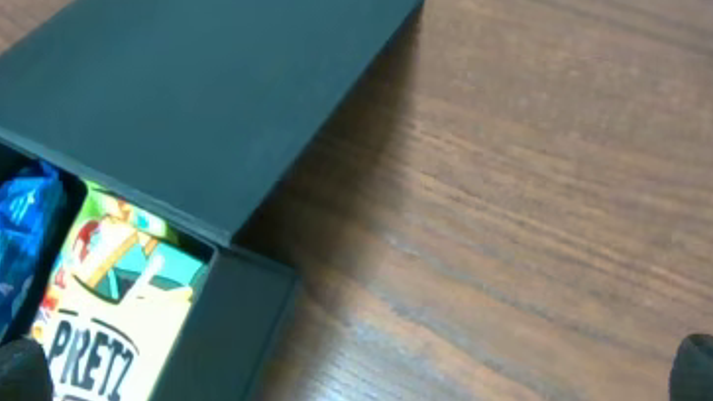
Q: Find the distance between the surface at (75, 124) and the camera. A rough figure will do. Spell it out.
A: Three hundred ten millimetres
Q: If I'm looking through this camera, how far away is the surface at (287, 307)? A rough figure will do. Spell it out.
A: Three hundred twenty-seven millimetres
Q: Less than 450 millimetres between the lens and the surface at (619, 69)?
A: Yes
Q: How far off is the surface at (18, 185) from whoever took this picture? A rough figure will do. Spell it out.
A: Three hundred fifty-eight millimetres
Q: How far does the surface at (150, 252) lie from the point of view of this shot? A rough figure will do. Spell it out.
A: Two hundred ninety-three millimetres
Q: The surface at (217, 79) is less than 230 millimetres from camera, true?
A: No
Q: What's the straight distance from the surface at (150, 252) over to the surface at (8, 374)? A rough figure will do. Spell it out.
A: Two hundred thirteen millimetres
